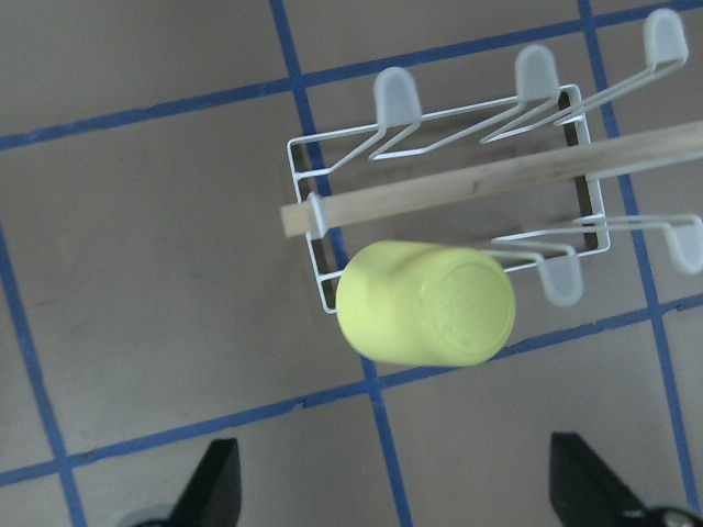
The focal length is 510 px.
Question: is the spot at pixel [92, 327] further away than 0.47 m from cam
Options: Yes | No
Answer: No

